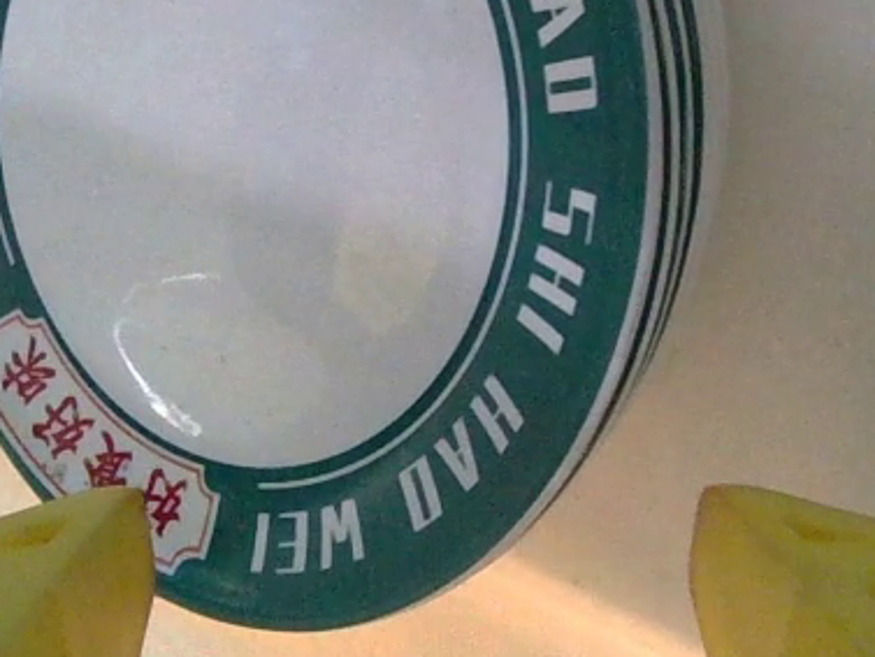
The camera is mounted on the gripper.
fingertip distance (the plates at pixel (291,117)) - 96 millimeters
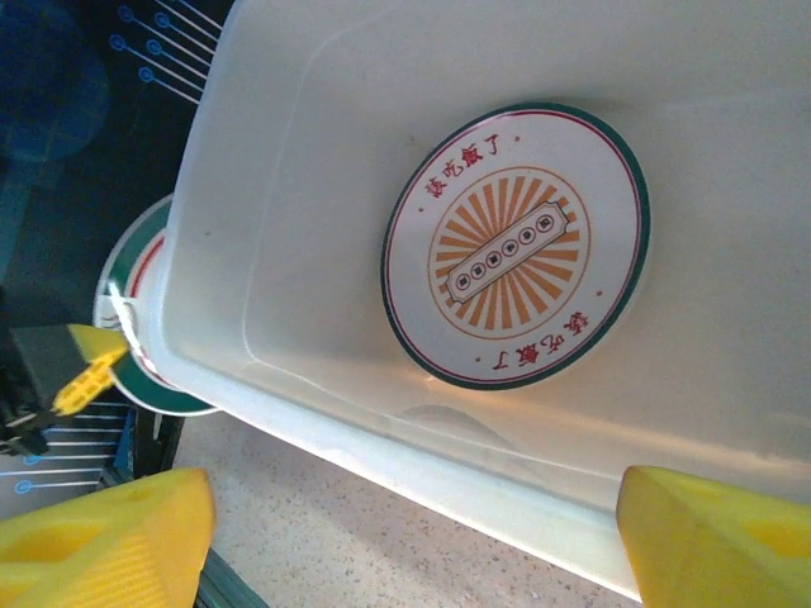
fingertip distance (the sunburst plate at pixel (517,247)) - 234 millimeters
